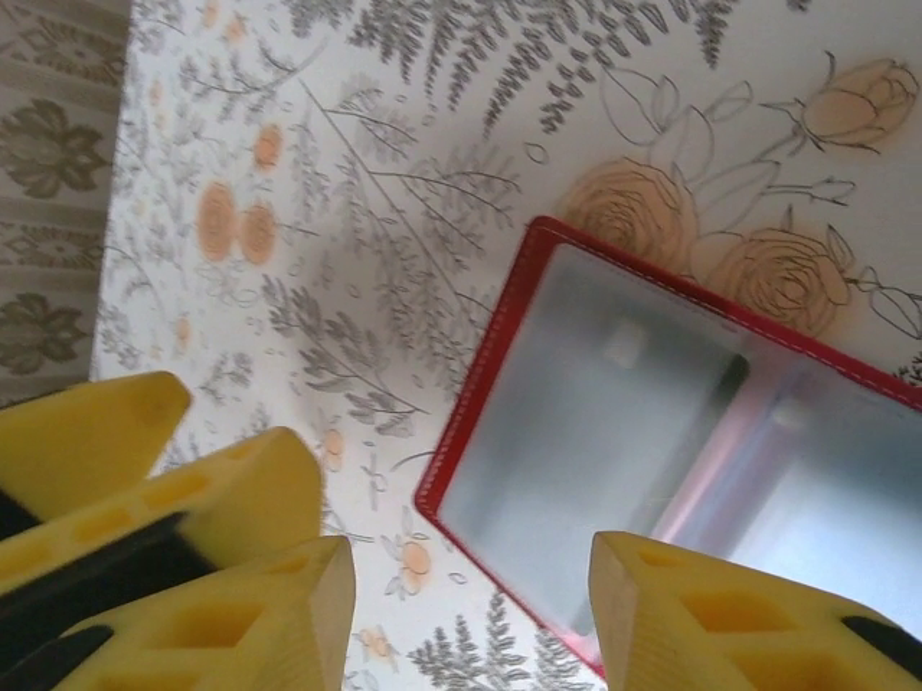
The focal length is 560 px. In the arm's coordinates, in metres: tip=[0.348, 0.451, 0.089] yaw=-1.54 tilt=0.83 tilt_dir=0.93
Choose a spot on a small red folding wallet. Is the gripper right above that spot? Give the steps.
Small red folding wallet: at (631, 402)
Where the gripper would land: (642, 485)
Error right in the image ≈ -0.001 m
Error up in the image ≈ 0.022 m
Image right, in the arm's axes = (cos(yaw), sin(yaw)) = (cos(-1.54), sin(-1.54)) = (0.031, -1.000)
Image up, in the arm's axes = (-sin(yaw), cos(yaw)) = (1.000, 0.031)
Move = error right × image right + error up × image up = -0.001 × (0.031, -1.000) + 0.022 × (1.000, 0.031) = (0.022, 0.002) m
Goal = tip + move = (0.348, 0.451) + (0.022, 0.002) = (0.370, 0.453) m
Length of the move = √(0.022² + 0.002²) = 0.022 m
Lined up (within 0.02 m)? 0.022 ≥ 0.02, so no
